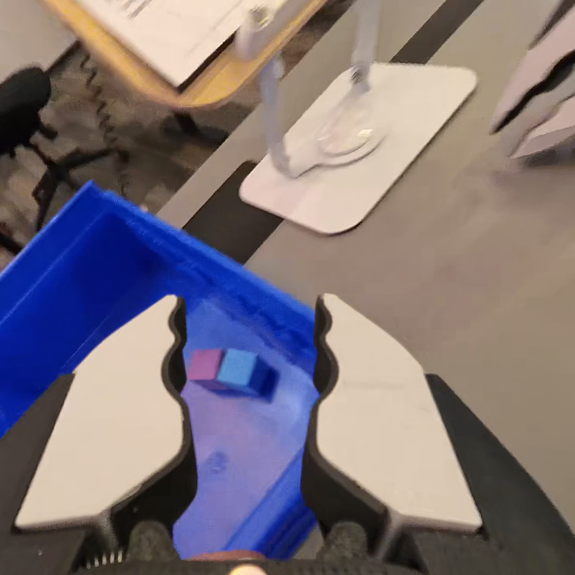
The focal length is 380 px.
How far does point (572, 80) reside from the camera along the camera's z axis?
378 millimetres

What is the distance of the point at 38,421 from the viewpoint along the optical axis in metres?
0.070

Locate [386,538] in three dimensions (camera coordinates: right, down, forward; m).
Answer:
(0.016, 0.042, 0.060)

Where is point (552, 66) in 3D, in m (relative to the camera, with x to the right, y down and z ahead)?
(0.185, -0.152, 0.312)

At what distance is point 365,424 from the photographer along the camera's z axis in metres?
0.076

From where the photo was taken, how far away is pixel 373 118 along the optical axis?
0.431 m

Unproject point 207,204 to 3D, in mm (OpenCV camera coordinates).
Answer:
(-104, -96, 471)

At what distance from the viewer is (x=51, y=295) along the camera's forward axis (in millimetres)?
328

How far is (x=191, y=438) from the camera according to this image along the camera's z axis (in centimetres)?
7.1

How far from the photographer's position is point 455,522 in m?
0.059

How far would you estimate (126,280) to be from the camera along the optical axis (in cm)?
37.6

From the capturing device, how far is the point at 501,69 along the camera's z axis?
0.417 metres
